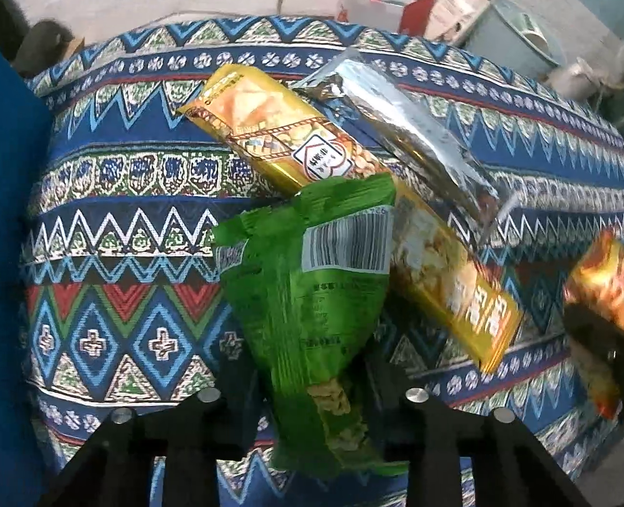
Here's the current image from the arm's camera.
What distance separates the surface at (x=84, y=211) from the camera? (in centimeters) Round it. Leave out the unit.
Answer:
12
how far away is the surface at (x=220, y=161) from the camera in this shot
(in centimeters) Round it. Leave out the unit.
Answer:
14
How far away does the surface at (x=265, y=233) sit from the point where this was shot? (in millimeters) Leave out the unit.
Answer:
101
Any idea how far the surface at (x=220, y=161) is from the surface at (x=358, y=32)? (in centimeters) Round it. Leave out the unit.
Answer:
13
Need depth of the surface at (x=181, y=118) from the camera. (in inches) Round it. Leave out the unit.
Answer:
6
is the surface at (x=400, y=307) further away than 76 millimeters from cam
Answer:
yep
